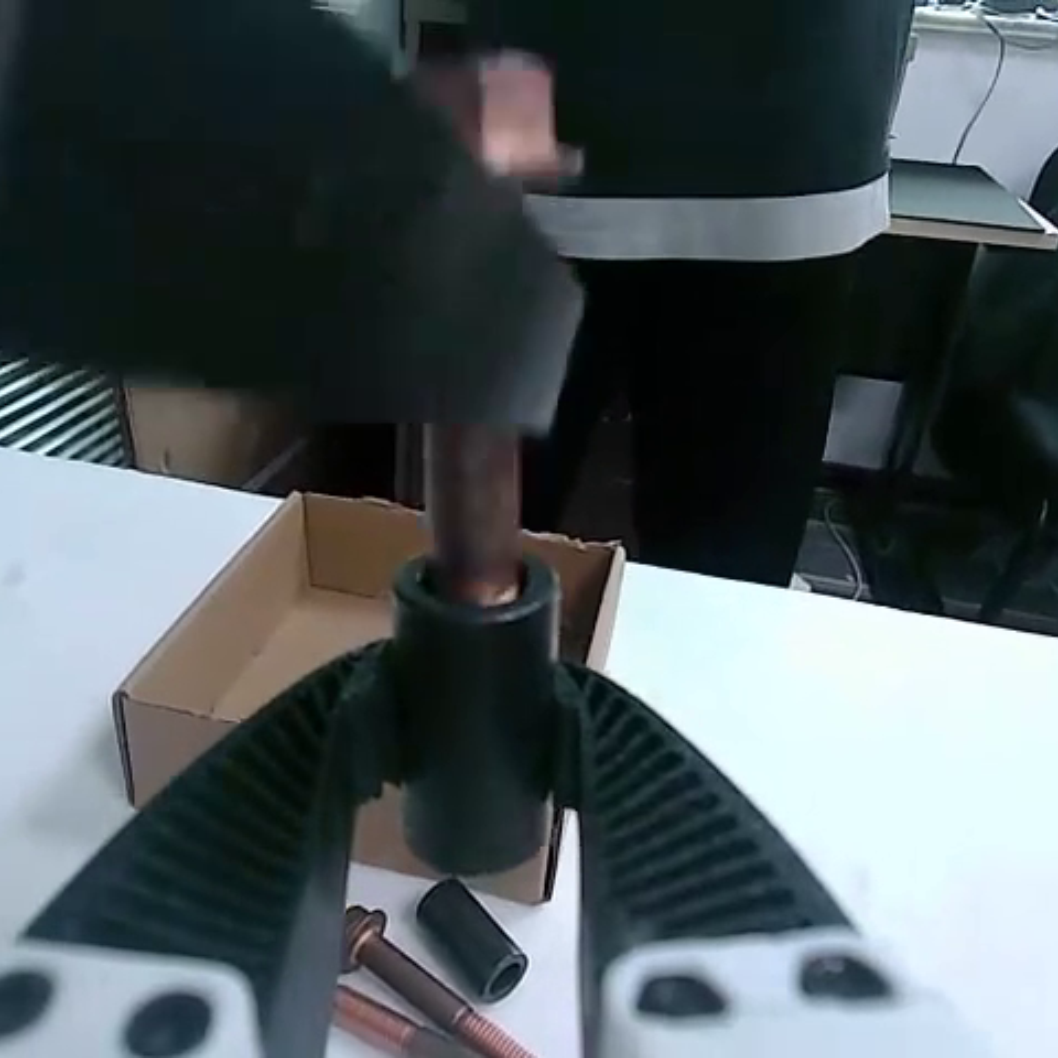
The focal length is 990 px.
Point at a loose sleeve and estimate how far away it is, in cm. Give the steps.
Position in the image: (472, 940)
Edges: (428, 893), (512, 990)
Apparent size = sqrt((512 - 428)^2 + (990 - 893)^2) = 128 px
Real size ≈ 3.7 cm
Depth = focal length * real size / apparent size = 990 * 3.7 / 128 = 28.6 cm
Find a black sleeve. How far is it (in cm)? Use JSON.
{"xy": [477, 719], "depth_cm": 12.1}
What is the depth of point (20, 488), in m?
0.54
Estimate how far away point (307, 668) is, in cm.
41.8
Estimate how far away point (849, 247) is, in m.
0.82
